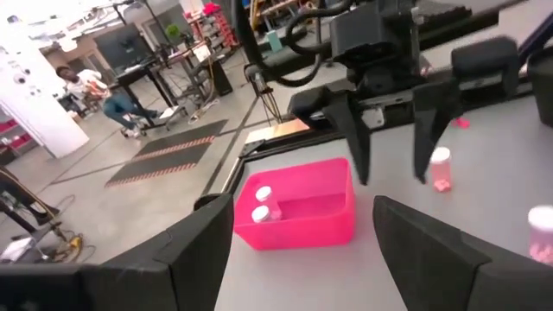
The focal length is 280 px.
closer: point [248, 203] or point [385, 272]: Point [385, 272].
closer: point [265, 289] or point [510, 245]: Point [510, 245].
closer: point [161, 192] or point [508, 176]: Point [508, 176].
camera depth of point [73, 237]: 252 centimetres.
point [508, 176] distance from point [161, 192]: 267 centimetres.
